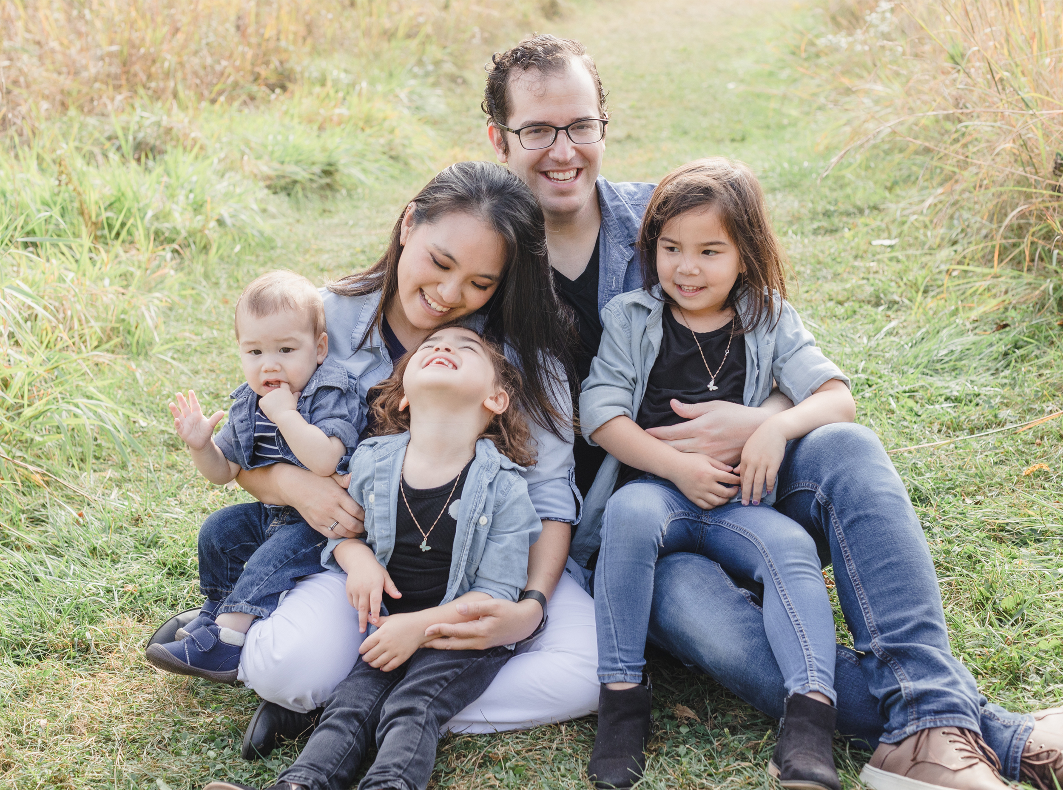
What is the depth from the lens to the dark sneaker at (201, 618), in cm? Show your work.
Opposite edges: (217, 601), (179, 640)
Real size across the view ≈ 14.4 cm
Size in the image = √((217 − 179)² + (640 − 601)²) = 54 px
Focal length ≈ 870 px
Distance from the camera = focal length × real size ÷ size in the image = 870 × 14.4 ÷ 54 = 232.0 cm
